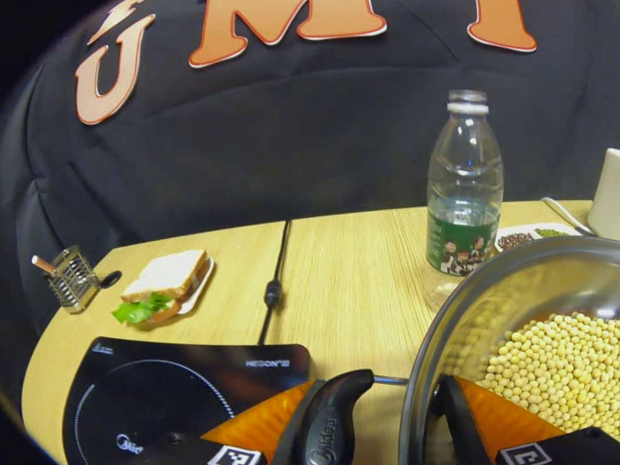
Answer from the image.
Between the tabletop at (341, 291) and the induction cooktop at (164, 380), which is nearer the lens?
The induction cooktop.

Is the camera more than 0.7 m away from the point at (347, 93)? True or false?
False.

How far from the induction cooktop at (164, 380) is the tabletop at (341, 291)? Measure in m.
0.221 m.

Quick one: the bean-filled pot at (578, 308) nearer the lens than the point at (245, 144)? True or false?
True.

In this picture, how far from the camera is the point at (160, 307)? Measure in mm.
308 mm.

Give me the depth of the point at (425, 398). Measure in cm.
9.0 cm.

